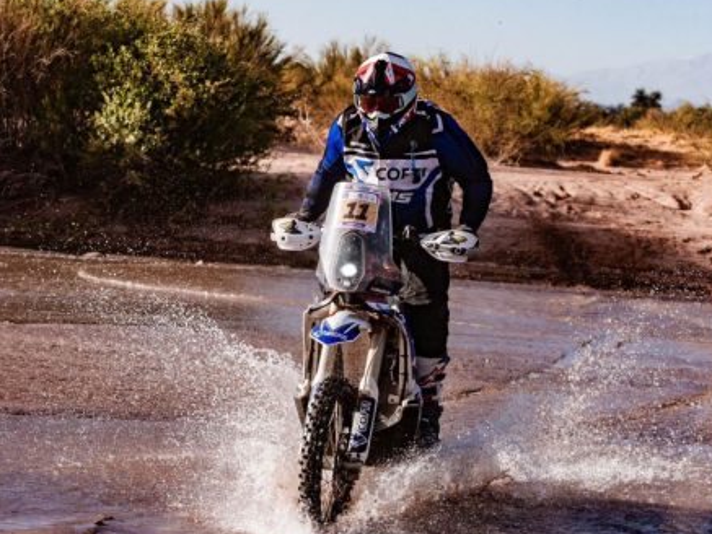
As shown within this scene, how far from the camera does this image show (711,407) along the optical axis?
10.5 meters

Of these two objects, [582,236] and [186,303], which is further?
[582,236]

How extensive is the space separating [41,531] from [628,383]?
599 cm

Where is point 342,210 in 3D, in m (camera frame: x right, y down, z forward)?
(-0.05, -0.23, 6.76)

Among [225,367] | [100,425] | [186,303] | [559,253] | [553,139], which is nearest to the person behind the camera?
[100,425]

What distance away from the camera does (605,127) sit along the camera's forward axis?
3665 centimetres

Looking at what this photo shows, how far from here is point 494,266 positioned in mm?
18910

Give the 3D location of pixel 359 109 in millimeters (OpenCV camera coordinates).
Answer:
(14, -699, 7344)

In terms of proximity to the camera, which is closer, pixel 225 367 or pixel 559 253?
pixel 225 367

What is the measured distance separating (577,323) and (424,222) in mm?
7420

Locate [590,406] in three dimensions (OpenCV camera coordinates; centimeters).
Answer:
(146, 87, 1032)

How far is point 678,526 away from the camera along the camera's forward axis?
7.13 metres

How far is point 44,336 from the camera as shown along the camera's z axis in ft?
38.3

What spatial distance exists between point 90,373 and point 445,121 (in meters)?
3.65

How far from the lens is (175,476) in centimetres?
747

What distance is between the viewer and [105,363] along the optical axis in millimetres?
10665

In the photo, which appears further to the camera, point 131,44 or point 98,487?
point 131,44

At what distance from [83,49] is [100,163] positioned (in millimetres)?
2138

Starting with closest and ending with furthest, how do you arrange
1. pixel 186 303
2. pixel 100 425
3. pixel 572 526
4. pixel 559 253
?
pixel 572 526
pixel 100 425
pixel 186 303
pixel 559 253

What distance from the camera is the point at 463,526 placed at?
6843mm

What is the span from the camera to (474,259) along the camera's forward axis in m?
19.1

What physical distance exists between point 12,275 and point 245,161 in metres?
5.75

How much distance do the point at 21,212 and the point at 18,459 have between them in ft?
41.9
